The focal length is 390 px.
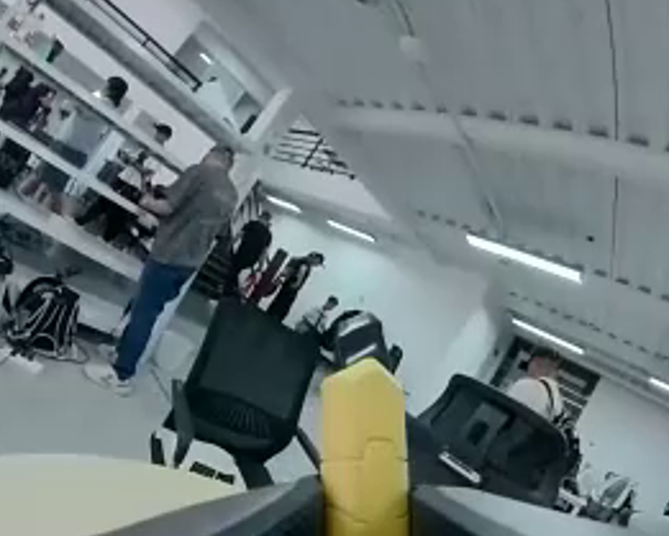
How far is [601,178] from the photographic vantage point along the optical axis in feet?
7.837

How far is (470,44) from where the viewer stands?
2121 mm

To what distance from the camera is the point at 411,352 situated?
452.8cm

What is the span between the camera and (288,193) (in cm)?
566.3

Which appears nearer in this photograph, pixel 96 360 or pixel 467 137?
pixel 96 360

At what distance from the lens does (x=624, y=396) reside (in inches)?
165.55

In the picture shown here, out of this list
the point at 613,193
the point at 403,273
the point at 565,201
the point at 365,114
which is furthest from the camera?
the point at 403,273

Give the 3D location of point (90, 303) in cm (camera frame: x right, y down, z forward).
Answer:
(-192.0, 26.1, 279.7)

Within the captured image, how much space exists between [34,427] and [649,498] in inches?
240.15

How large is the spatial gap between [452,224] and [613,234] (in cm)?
205.5

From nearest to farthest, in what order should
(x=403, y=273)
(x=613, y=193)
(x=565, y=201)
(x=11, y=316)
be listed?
1. (x=11, y=316)
2. (x=613, y=193)
3. (x=565, y=201)
4. (x=403, y=273)

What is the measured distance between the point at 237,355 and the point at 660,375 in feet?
16.482

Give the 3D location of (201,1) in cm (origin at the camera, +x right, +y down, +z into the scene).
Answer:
(-109.0, -214.8, 274.4)

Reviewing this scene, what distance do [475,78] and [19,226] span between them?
348.5 centimetres

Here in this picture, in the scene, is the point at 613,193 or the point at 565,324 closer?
the point at 613,193

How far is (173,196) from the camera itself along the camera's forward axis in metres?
2.229

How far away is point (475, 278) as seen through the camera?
446.5 centimetres

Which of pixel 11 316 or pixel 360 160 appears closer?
pixel 11 316

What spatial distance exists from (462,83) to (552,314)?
3.442m

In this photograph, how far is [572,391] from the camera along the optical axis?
449.7 centimetres

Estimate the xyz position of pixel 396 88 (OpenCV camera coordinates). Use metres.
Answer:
(0.489, -1.484, 3.019)

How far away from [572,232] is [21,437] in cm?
419.8

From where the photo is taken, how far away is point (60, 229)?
7.680 feet
